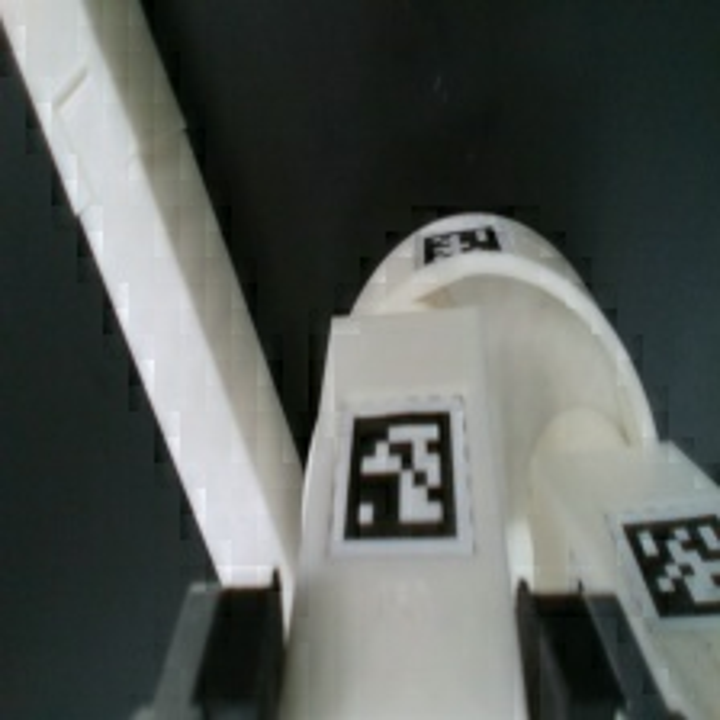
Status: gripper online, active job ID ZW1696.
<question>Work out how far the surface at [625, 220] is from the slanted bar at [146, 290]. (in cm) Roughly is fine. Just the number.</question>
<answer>14</answer>
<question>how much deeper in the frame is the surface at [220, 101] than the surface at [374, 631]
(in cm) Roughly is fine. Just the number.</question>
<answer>9</answer>
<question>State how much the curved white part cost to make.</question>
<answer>Can't tell from the photo</answer>
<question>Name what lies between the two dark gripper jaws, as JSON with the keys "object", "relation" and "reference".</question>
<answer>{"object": "white block", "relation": "between", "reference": "gripper jaws"}</answer>
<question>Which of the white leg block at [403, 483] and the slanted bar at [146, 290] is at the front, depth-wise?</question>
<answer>white leg block</answer>
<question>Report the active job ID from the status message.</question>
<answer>ZW1696</answer>
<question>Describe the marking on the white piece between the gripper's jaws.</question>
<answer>A black-and-white square-patterned tag</answer>
